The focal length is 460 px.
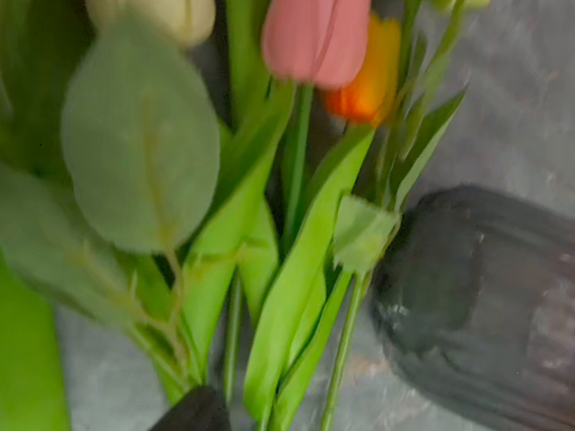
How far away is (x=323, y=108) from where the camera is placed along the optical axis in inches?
7.81

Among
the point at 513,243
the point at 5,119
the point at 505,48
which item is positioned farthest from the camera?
the point at 505,48

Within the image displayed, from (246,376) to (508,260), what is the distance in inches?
4.59

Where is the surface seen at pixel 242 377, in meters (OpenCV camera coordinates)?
(-0.015, 0.060, 0.210)

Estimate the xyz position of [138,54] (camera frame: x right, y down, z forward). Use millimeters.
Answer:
(-38, -41, 131)

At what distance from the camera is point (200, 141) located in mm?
144

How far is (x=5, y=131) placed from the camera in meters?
0.14

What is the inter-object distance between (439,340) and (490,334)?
2.5cm

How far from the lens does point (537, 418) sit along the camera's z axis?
0.574 ft

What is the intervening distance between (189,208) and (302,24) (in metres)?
0.06

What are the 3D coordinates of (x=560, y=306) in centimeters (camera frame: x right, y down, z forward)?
(10.2, 3.3, 16.2)

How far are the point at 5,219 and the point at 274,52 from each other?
0.08 m

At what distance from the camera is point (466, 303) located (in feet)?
0.63

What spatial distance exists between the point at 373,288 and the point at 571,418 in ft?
0.33

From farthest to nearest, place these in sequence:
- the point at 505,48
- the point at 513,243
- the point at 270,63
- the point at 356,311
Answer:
the point at 505,48 → the point at 356,311 → the point at 513,243 → the point at 270,63

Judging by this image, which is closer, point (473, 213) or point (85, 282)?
point (85, 282)

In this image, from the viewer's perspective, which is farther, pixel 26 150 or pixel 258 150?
pixel 258 150

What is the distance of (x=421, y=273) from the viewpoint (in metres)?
0.21

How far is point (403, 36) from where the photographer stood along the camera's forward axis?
189mm

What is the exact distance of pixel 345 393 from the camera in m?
0.24

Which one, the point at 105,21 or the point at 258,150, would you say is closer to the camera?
the point at 105,21

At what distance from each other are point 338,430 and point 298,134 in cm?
14.5

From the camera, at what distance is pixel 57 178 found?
144mm
